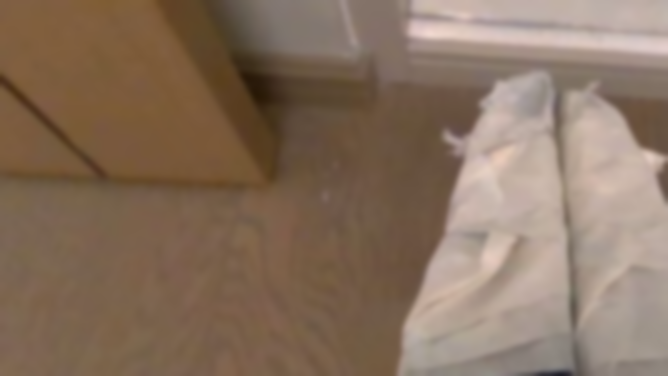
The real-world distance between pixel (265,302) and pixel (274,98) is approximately 202 millimeters.
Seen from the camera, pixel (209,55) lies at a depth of 596 millimeters.
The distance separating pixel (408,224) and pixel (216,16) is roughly 250 millimeters.
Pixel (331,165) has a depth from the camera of 788 millimeters.
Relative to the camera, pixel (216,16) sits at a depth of 715 millimeters.
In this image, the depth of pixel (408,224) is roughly 751 millimeters.
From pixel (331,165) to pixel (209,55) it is 222 millimeters.
